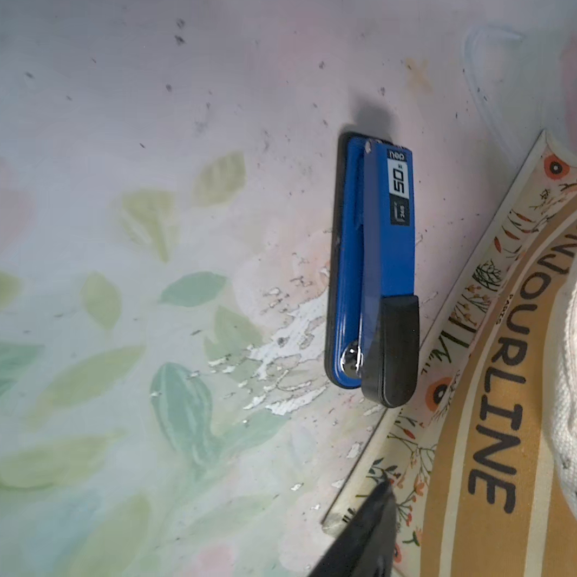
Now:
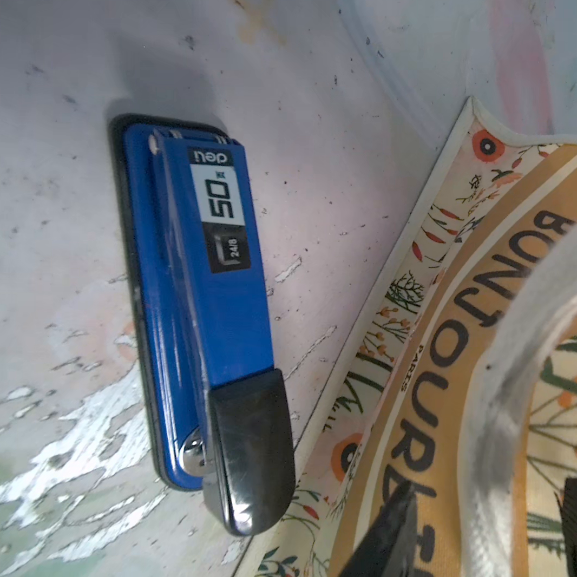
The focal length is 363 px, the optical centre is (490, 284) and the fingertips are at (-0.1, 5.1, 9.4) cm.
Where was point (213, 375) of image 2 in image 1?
[383, 289]
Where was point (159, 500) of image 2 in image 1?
[322, 390]
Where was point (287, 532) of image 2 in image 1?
[390, 448]
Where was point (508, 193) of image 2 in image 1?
[574, 198]
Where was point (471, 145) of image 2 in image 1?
[543, 166]
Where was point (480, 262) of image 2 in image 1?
[554, 241]
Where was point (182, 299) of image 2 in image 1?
[369, 240]
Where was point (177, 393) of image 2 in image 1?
[348, 311]
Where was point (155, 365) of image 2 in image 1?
[338, 290]
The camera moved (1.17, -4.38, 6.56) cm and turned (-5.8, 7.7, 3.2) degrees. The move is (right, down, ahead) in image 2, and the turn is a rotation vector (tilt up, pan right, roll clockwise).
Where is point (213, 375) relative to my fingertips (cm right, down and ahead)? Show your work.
In image 1: (383, 289)
Lens distortion: small
Corrected for the turn = (383, 289) rotated by (5.8, -7.7, -3.2) degrees = (326, 259)
Disparity in y = 259 − 375 = -116 px
Pixels from centre = 259 − 284 = -25 px
Depth = (focal length × move down − pixels from centre × move ahead) / disparity = (363 × (-4.38) − (-25) × 6.56) / (-116) = (-1589.94 − (-164)) / (-116) = -1425.94 / (-116) = 12.3 cm
Right of the camera ≈ -9.3 cm
Down from the camera ≈ 2.8 cm
Offset = (right, down, depth) − fingertips = (-9.3, 2.8, 12.3) − (-0.1, 5.1, 9.4) = (-9.2, -2.3, 2.9) cm
Is that point where the fingertips would close? no
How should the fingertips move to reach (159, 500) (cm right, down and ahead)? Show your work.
In image 1: (322, 390)
Lens distortion: small
Corrected for the turn = (322, 390) rotated by (5.8, -7.7, -3.2) degrees = (270, 368)
Disparity in y = 368 − 500 = -132 px
Pixels from centre = 368 − 284 = 84 px
Depth = (focal length × move down − pixels from centre × move ahead) / disparity = (363 × (-4.38) − 84 × 6.56) / (-132) = (-1589.94 − 551.04) / (-132) = -2140.98 / (-132) = 16.2 cm
Right of the camera ≈ -14.8 cm
Down from the camera ≈ 9.0 cm
Offset = (right, down, depth) − fingertips = (-14.8, 9.0, 16.2) − (-0.1, 5.1, 9.4) = (-14.7, 3.9, 6.8) cm
Is that point where the fingertips would close? no
